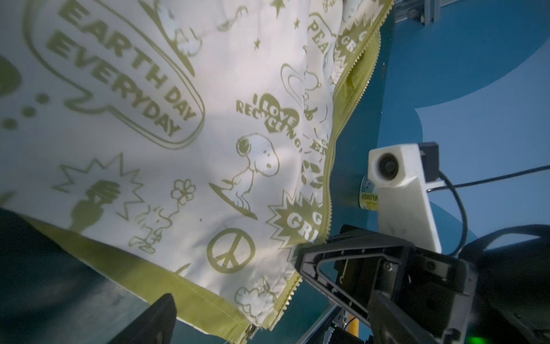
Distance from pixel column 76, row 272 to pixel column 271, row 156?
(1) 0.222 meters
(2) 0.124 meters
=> (2)
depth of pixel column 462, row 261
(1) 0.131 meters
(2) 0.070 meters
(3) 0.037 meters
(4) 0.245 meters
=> (1)
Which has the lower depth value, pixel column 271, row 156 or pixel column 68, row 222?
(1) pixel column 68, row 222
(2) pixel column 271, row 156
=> (1)
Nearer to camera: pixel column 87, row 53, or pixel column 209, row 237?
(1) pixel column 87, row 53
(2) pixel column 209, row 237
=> (1)
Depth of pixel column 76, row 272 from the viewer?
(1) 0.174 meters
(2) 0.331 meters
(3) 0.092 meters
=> (3)
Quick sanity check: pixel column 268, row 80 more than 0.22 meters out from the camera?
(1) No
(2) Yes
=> (1)
